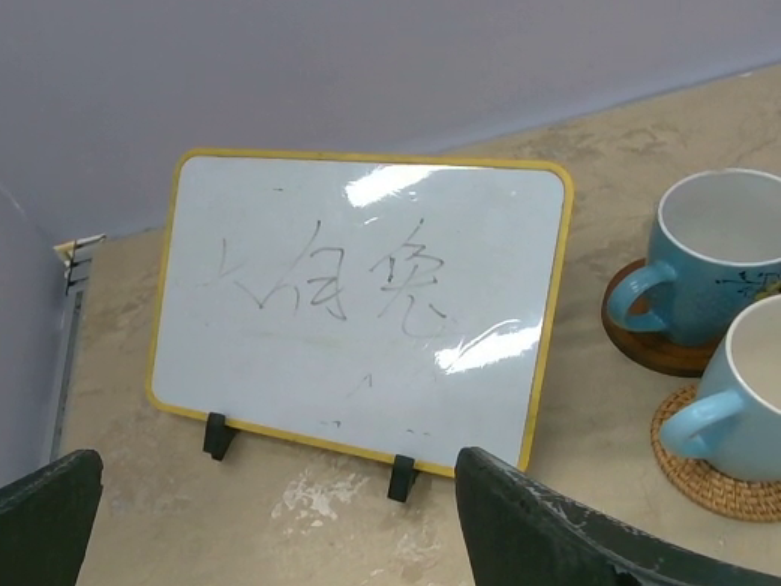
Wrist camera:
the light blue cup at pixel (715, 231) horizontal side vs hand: right
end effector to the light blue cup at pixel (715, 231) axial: 24.2 cm
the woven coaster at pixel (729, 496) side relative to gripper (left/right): right
